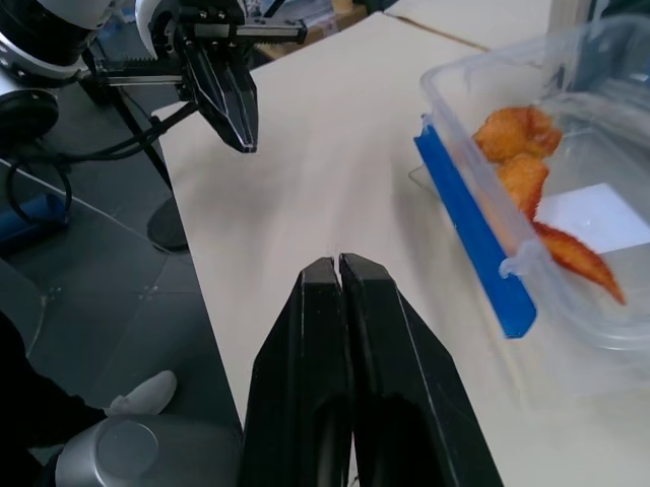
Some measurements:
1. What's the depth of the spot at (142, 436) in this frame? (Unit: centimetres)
36.0cm
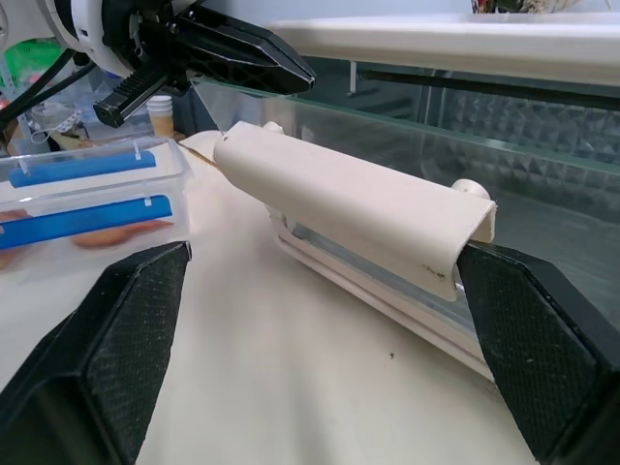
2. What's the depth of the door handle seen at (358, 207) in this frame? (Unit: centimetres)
11.6cm
